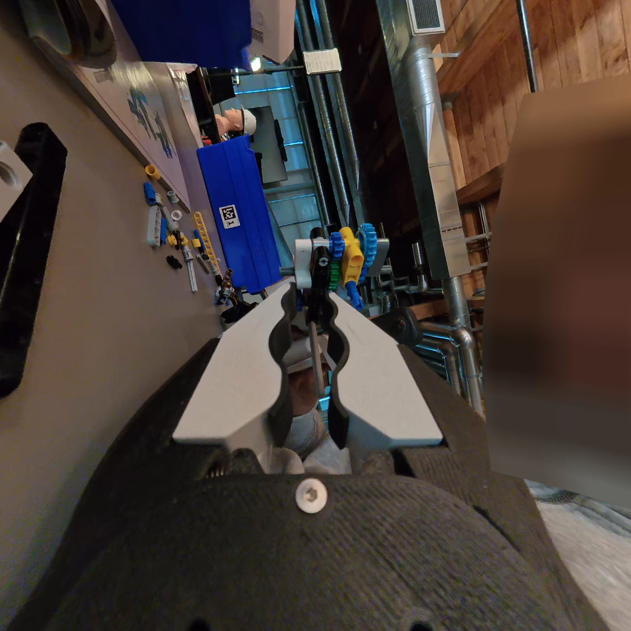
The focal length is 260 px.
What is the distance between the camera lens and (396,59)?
266.6 cm

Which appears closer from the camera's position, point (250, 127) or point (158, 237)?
point (158, 237)

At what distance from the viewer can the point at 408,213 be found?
4.020m

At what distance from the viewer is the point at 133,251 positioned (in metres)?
0.137

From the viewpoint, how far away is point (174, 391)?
75 millimetres

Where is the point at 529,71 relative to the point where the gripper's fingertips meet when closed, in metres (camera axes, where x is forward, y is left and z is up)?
(1.643, -1.450, 1.643)

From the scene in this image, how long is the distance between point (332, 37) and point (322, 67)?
3572mm

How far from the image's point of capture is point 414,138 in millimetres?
2695

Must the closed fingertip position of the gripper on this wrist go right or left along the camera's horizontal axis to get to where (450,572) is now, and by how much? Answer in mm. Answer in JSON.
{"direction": "right", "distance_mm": 21}

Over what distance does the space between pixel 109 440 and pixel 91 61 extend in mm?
150

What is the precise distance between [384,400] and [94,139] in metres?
0.172

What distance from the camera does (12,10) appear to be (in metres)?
0.091

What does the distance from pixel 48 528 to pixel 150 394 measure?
61mm

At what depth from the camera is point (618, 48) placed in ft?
5.908

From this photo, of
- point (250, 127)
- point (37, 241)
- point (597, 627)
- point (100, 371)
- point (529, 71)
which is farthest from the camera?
point (250, 127)

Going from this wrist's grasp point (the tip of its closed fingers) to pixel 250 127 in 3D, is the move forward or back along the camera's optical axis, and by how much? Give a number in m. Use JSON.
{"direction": "forward", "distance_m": 2.475}

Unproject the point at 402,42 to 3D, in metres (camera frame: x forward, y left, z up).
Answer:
(2.519, -0.830, 2.600)

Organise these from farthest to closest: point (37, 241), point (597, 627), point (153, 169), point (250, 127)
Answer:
point (250, 127) > point (153, 169) > point (37, 241) > point (597, 627)

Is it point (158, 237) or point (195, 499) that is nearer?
point (195, 499)

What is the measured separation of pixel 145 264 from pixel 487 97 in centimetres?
391.1

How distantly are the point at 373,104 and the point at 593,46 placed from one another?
297.4cm

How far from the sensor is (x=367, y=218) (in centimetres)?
490.9

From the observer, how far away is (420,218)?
115.32 inches

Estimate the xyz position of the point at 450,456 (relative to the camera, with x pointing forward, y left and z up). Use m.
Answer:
(0.061, -0.031, -0.032)

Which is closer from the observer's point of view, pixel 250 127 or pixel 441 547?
pixel 441 547

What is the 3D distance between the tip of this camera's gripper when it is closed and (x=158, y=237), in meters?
0.108

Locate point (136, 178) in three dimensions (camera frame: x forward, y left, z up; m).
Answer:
(0.167, 0.113, 0.086)
